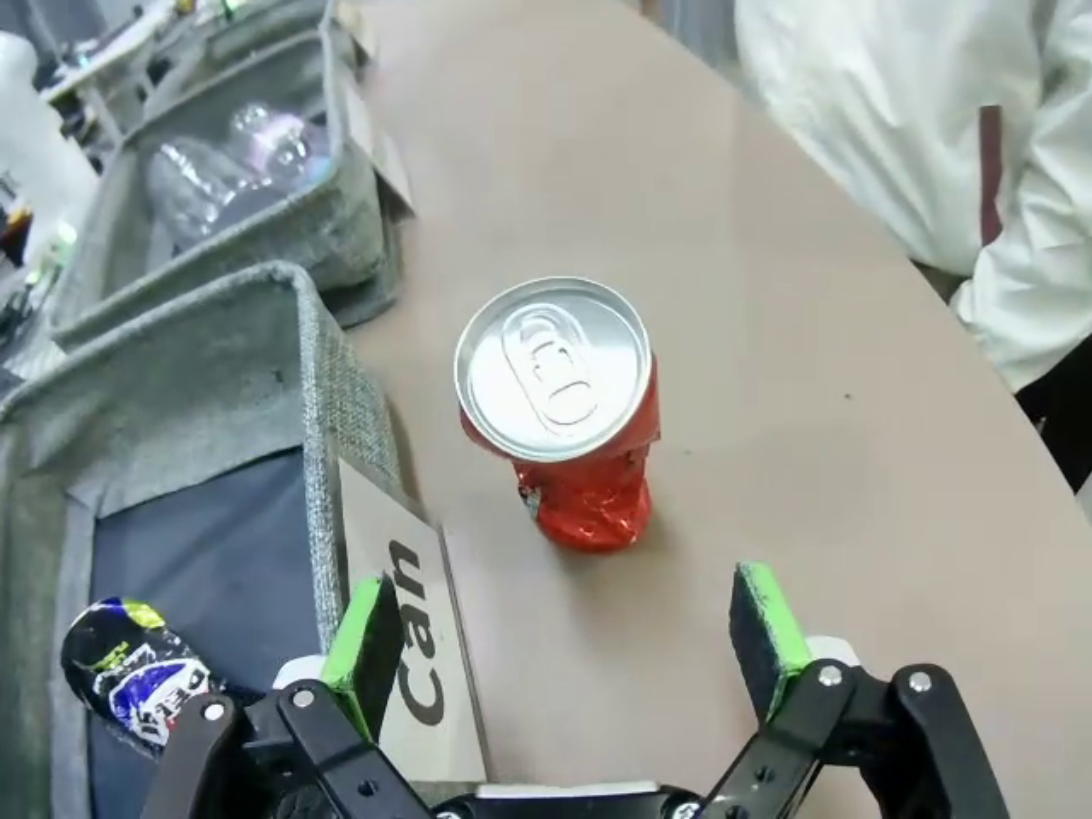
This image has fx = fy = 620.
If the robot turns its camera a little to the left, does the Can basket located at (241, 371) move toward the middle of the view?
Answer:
yes
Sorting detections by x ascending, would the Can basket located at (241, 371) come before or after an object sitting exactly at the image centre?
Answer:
before
